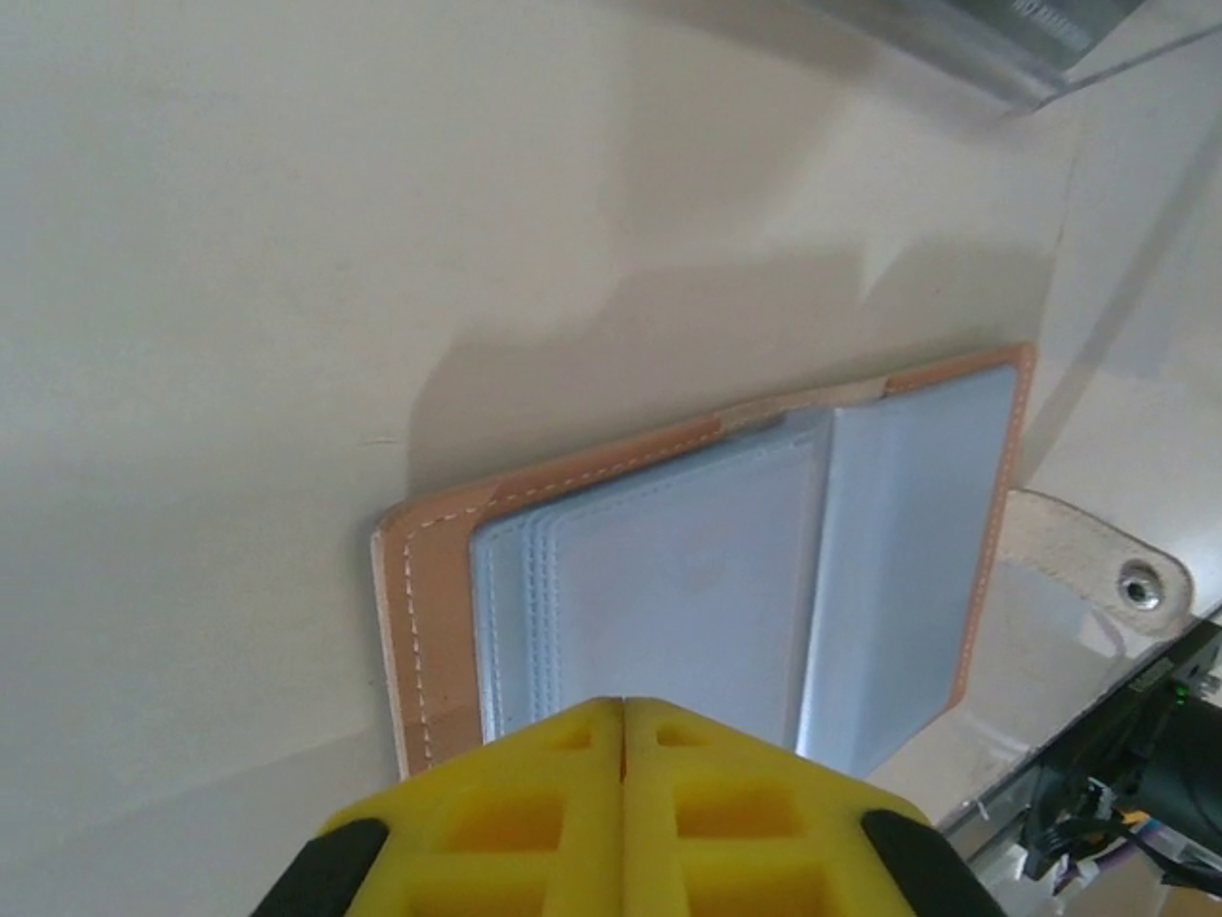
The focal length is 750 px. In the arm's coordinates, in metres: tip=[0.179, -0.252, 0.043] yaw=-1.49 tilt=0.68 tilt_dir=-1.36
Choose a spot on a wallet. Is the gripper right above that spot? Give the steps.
Wallet: at (770, 564)
Spot straight below the gripper: (549, 673)
Gap right in the image ≈ 0.044 m
Gap up in the image ≈ 0.002 m
Image right, in the arm's axes = (cos(yaw), sin(yaw)) = (cos(-1.49), sin(-1.49)) = (0.081, -0.997)
Image up, in the arm's axes = (-sin(yaw), cos(yaw)) = (0.997, 0.081)
Move = gap right × image right + gap up × image up = 0.044 × (0.081, -0.997) + 0.002 × (0.997, 0.081) = (0.006, -0.044) m
Goal = tip + move = (0.179, -0.252) + (0.006, -0.044) = (0.185, -0.296) m
Distance to move = √(0.006² + (-0.044)²) = 0.044 m
Lined up (within 0.02 m)? 0.044 ≥ 0.02, so no
